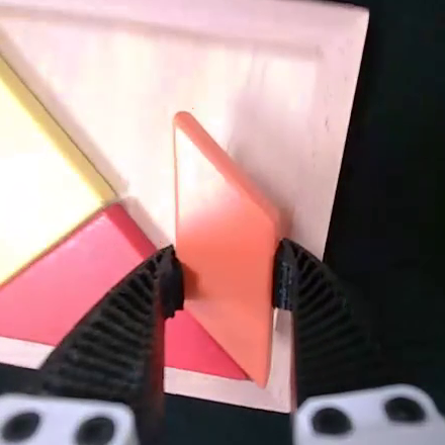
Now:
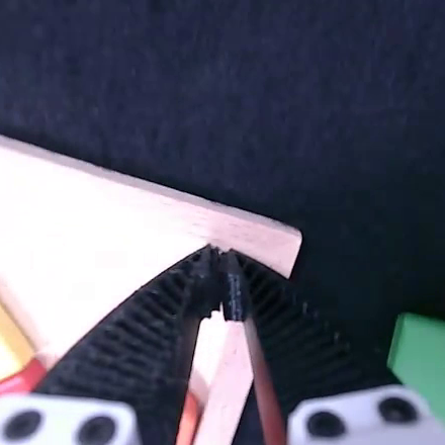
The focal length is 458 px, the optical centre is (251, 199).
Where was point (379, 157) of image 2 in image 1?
out of view
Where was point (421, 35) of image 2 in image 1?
out of view
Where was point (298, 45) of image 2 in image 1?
out of view
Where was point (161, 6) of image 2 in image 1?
out of view
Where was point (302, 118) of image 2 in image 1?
out of view
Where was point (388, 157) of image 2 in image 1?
out of view
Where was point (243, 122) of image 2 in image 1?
out of view
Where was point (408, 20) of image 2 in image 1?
out of view
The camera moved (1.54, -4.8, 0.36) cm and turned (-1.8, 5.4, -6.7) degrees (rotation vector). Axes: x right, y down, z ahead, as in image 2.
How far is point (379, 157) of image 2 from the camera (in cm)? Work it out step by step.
In image 1: out of view, so can't triangulate
Depth ~ 11.2 cm
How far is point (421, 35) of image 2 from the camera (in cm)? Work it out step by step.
In image 1: out of view, so can't triangulate
Depth ~ 10.4 cm
